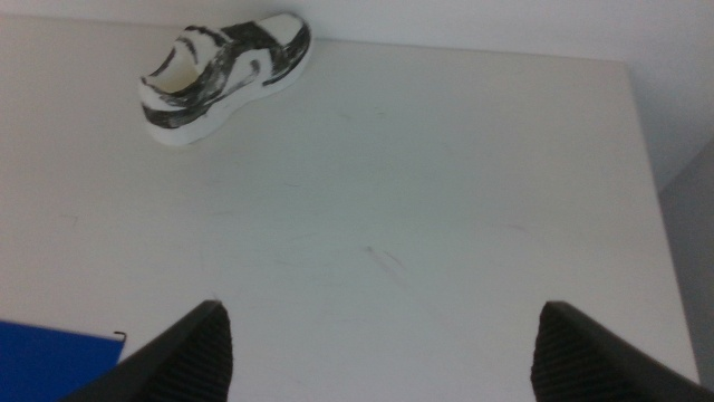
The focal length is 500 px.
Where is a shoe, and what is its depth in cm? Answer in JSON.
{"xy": [234, 63], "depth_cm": 40.9}
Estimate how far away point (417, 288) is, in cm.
37.2
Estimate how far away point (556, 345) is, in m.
0.106
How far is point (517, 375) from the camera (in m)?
0.341
